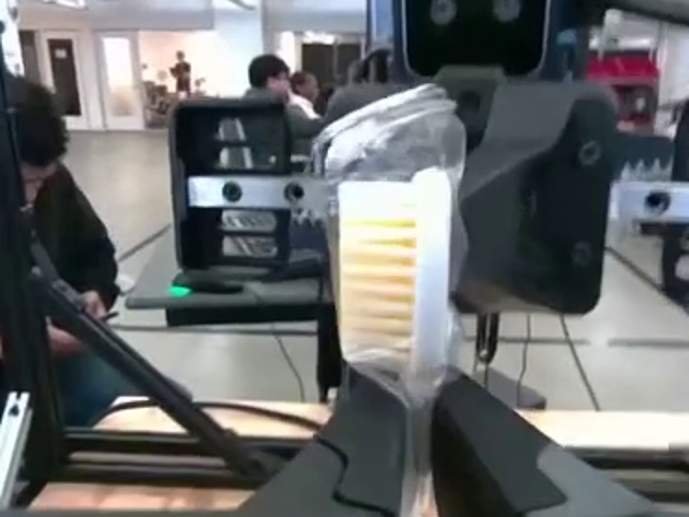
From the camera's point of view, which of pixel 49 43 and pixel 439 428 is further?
pixel 49 43

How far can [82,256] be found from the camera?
51.72 inches

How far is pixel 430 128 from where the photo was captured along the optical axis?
4.05 inches

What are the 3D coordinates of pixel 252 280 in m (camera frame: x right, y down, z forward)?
(-0.030, 0.008, 0.200)

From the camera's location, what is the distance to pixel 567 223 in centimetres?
15.2

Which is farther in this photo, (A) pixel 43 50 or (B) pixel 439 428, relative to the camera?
(A) pixel 43 50

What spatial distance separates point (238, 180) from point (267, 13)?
496.9cm

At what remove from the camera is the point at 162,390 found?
1.966ft

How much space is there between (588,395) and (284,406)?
206.7 centimetres

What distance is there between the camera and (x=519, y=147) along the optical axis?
5.41 inches

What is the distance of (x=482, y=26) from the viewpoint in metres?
0.18

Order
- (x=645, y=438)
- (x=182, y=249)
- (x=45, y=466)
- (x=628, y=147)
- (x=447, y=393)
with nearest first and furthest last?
(x=447, y=393), (x=628, y=147), (x=182, y=249), (x=45, y=466), (x=645, y=438)

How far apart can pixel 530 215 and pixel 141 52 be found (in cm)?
511.3

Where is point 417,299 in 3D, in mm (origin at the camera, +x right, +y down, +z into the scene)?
(11, 6, 89)

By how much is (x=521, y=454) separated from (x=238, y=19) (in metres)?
5.13

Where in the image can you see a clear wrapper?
(386, 256)

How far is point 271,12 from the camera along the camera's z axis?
4736 mm

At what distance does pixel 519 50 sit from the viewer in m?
0.18
